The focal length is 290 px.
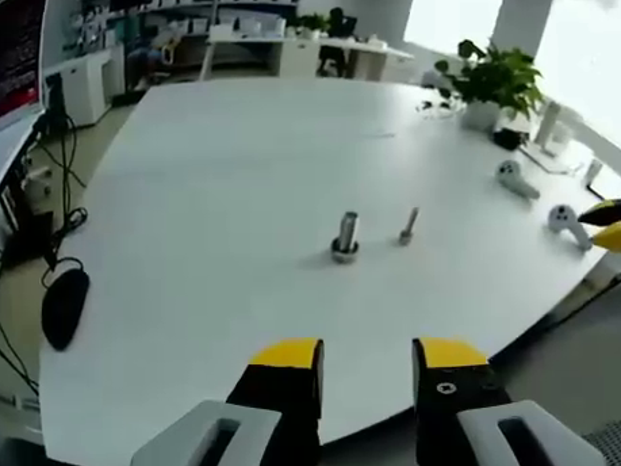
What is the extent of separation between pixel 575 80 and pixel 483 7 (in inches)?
61.40

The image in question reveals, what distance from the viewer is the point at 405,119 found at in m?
0.81

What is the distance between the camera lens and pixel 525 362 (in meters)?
0.26

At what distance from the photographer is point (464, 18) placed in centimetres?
240.4

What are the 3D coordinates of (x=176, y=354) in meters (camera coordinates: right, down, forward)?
(-0.145, 0.126, 0.259)

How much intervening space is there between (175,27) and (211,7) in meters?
0.74

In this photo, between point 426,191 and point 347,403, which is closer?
point 347,403

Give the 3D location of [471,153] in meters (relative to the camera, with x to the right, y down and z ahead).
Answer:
(0.445, -0.221, 0.689)

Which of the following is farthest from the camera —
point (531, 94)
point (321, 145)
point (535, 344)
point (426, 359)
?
point (531, 94)

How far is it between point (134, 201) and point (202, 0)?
5.40 m

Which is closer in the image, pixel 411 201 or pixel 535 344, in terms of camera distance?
pixel 535 344

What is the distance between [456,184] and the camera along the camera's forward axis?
1.790ft

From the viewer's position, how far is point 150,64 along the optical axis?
342.7 centimetres

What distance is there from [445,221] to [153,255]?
45.8 cm

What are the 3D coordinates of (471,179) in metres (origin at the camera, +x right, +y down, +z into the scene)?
(0.365, -0.121, 0.573)

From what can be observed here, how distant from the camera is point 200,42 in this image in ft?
12.53

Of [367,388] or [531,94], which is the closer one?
[367,388]

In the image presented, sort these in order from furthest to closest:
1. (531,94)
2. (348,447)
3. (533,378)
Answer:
(531,94) → (533,378) → (348,447)

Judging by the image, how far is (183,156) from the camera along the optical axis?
0.54 m

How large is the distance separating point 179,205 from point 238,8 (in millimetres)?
5378

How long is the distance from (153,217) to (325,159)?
34.6 centimetres

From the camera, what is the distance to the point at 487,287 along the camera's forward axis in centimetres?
34.4

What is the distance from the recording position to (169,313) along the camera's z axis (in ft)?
0.96
